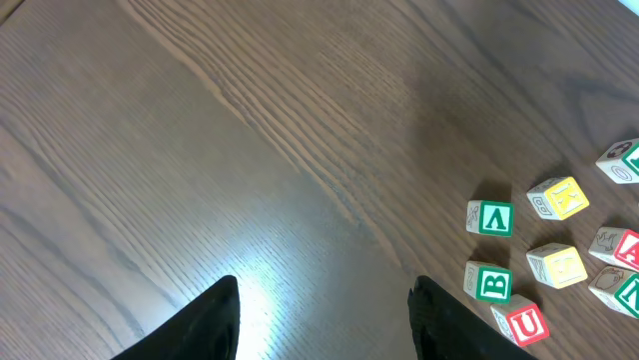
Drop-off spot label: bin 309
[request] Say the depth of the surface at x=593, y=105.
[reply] 323 millimeters
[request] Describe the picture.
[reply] Black gripper fingers reach in over a dark wood-grain surface, with several colored letter blocks on the right.
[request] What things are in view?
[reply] Letter blocks, wood-grain surface, gripper fingers
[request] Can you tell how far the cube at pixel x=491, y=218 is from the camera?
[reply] 293 millimeters
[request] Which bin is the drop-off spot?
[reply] Bin 309
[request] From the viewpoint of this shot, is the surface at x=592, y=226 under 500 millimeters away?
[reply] Yes
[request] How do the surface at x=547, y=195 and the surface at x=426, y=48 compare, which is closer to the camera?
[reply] The surface at x=547, y=195
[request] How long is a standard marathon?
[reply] About 42.2 kilometers
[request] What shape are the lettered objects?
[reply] Cubes
